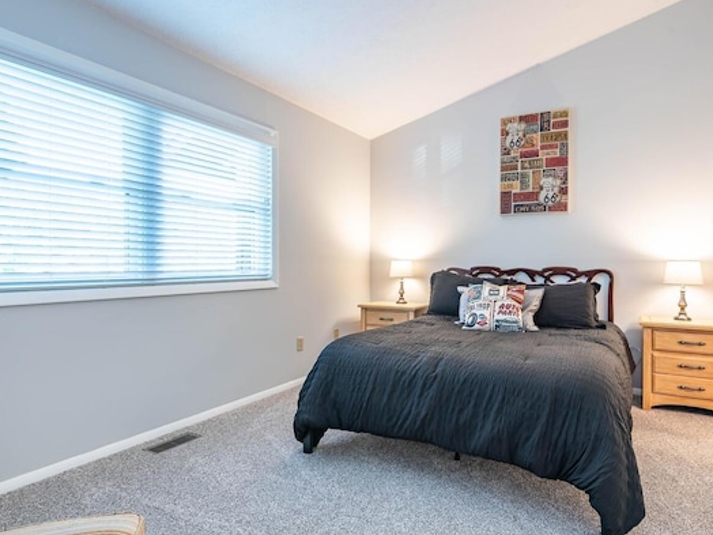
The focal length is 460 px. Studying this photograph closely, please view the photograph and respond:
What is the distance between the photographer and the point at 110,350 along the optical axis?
8.33 ft

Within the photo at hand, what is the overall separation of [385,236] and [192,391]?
2.58 m

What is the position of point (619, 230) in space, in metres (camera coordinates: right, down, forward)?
(2.15, -0.30, 3.76)

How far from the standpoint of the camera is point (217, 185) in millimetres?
3246

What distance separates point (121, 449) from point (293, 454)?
98 centimetres

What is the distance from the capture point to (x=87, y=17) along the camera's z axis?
7.91 feet

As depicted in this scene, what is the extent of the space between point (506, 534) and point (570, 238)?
9.14 ft

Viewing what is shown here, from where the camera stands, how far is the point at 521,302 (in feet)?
10.8

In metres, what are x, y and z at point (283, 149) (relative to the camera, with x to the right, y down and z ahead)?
(-0.60, -0.97, 3.76)

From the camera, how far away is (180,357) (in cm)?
294

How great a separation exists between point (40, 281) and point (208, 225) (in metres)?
1.15

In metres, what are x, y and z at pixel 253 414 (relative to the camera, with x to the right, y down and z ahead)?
(-0.72, 1.03, 3.19)

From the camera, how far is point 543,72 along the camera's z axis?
4.01 m

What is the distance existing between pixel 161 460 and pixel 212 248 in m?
1.42

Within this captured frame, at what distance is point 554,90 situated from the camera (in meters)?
3.97

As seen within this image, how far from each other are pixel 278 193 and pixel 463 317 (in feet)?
5.75

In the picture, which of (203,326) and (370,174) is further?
(370,174)

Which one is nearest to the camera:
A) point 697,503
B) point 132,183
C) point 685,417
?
point 697,503

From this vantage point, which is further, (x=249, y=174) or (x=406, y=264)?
(x=406, y=264)

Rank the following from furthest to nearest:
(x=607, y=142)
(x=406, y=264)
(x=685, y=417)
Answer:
(x=406, y=264) → (x=607, y=142) → (x=685, y=417)

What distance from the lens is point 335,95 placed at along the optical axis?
12.7ft

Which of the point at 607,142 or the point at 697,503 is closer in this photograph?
the point at 697,503

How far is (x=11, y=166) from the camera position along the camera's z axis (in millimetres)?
2150
